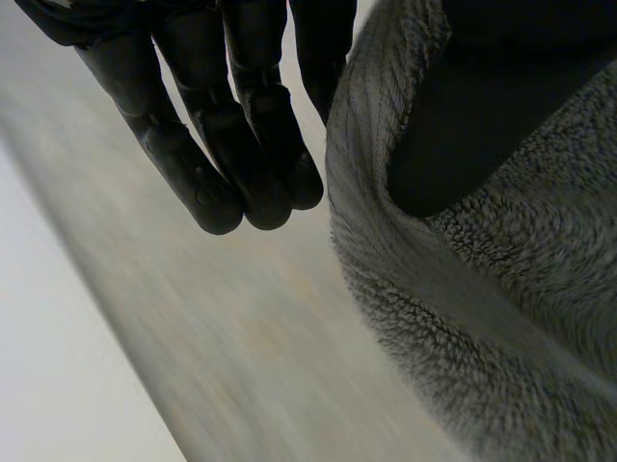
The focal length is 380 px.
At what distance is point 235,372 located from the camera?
21.12 inches

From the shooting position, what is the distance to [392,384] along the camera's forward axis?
0.508m

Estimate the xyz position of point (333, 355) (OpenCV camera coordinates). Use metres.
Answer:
(0.033, 0.169, 0.525)

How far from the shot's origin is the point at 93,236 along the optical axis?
610 mm

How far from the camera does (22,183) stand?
0.645m

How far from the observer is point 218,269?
1.868ft

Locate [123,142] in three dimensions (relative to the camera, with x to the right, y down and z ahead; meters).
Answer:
(-0.315, -0.155, 0.639)

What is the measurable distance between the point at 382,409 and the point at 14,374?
516mm

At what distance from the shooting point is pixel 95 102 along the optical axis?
0.663 m

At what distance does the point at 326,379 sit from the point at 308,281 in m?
0.138

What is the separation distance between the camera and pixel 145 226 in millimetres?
601

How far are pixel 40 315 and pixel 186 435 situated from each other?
0.960ft

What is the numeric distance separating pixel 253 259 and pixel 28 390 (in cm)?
36.3

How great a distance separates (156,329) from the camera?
0.565 metres

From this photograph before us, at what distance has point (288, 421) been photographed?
1.689ft

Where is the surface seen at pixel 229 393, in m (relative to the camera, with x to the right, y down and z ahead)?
(-0.112, 0.225, 0.532)

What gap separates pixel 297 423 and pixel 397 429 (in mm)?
134

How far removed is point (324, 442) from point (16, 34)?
2.963 feet
